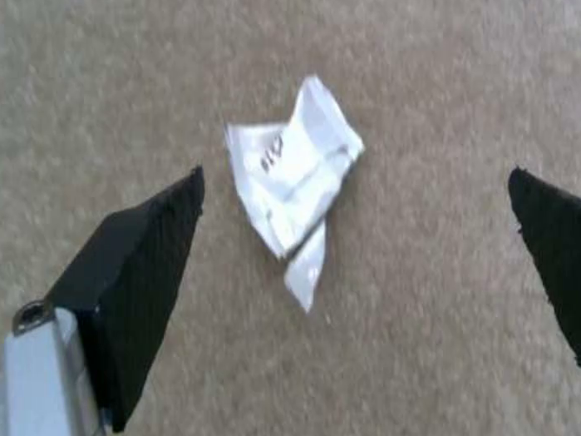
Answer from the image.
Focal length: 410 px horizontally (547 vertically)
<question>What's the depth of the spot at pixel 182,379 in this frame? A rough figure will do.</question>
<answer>Somewhere near 20 centimetres.</answer>
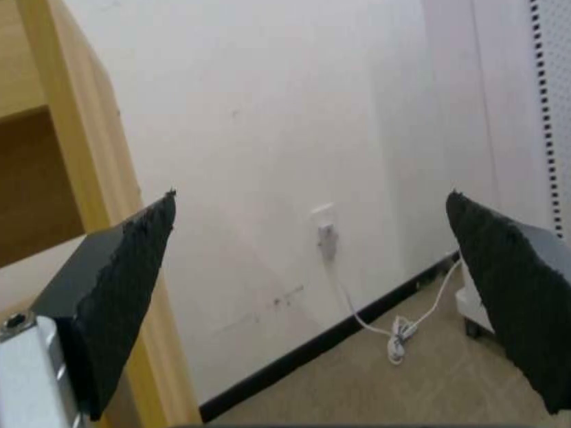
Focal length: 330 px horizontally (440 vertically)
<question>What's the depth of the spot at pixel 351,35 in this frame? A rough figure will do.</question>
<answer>Somewhere near 115 centimetres.</answer>
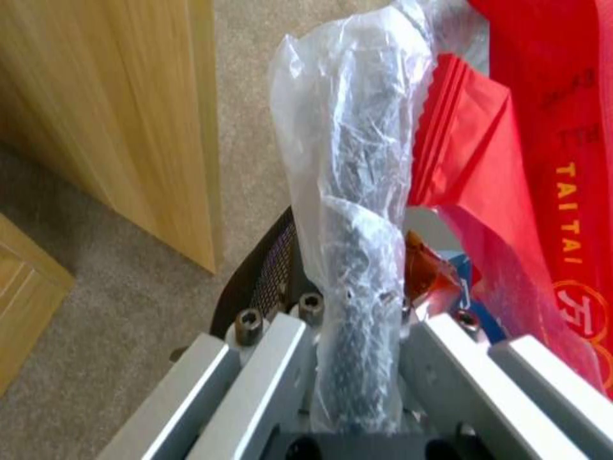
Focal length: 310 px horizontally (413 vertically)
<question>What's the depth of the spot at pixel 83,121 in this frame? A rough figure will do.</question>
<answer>Somewhere near 29 centimetres.</answer>
